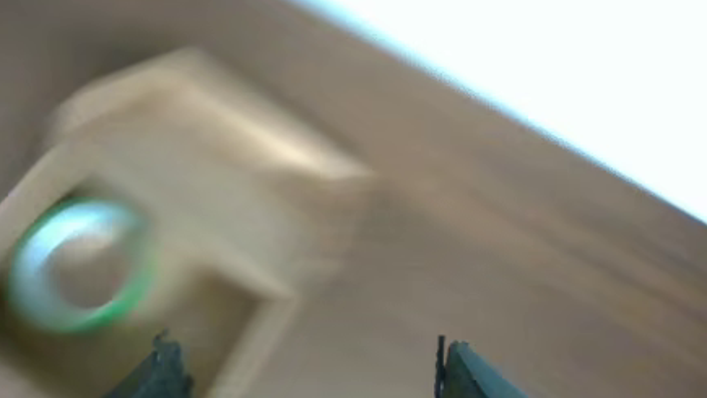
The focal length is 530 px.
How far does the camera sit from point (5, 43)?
0.476 metres

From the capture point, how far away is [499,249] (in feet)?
1.756

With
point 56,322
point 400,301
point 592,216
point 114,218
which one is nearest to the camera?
point 56,322

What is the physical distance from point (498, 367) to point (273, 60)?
36.9 centimetres

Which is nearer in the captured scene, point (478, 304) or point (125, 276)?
point (125, 276)

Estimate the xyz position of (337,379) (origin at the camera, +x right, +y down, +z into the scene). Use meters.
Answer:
(-0.015, 0.155, 0.461)

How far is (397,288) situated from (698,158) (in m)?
0.322

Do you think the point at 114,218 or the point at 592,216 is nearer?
the point at 114,218

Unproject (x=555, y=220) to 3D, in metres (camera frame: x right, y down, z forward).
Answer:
(0.207, 0.021, 0.561)

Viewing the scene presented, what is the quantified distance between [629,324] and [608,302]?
0.092ft

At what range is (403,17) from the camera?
539 millimetres

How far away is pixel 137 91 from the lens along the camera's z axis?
0.492 meters

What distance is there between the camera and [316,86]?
1.775 ft

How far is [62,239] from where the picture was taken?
433mm

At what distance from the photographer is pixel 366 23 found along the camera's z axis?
1.842ft

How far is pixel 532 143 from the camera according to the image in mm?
582

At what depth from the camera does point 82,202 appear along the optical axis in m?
0.442

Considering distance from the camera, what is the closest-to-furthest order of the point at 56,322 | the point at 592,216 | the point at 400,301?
the point at 56,322 → the point at 400,301 → the point at 592,216

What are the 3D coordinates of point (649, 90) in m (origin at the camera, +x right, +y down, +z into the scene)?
(0.266, -0.099, 0.490)

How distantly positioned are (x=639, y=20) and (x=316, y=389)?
40.9cm

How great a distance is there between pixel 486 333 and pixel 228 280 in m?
0.244

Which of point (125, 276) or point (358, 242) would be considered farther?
point (358, 242)

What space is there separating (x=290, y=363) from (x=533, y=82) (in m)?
0.360
